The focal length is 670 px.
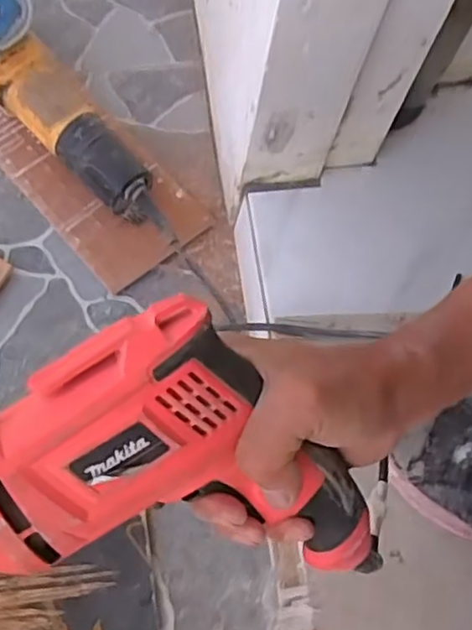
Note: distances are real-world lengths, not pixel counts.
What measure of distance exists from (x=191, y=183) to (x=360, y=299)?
0.232 metres

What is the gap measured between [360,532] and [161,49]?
64.0cm

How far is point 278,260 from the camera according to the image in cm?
62.4

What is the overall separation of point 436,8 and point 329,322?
241 millimetres

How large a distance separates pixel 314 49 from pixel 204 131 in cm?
27.8

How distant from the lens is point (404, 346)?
322 millimetres

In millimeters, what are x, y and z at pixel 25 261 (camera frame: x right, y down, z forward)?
(-217, -52, 680)

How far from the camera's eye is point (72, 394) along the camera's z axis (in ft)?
0.858

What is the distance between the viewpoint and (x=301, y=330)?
0.585m

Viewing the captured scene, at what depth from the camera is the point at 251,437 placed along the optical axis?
0.279 metres

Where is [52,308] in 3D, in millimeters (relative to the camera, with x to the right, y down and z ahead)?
(-185, -4, 660)

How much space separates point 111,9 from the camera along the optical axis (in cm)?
81.9

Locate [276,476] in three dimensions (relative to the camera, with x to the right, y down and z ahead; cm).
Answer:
(1.6, 6.9, 27.7)

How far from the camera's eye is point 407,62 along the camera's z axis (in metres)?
0.553

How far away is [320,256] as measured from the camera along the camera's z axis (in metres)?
0.634

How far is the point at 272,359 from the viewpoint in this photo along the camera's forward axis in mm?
299
